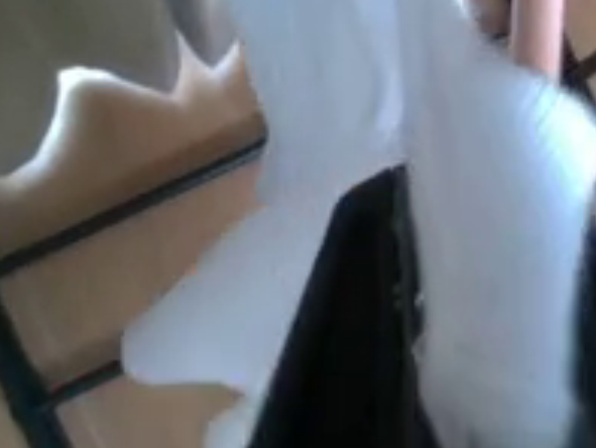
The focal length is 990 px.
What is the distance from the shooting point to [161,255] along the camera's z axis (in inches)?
46.78

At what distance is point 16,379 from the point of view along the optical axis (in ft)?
3.760

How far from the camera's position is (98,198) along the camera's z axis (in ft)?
3.900

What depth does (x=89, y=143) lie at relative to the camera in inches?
47.03

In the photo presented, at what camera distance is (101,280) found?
118.4 centimetres

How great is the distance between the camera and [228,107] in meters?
1.205

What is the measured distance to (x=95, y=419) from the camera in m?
1.175

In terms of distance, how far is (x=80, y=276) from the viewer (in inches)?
46.59
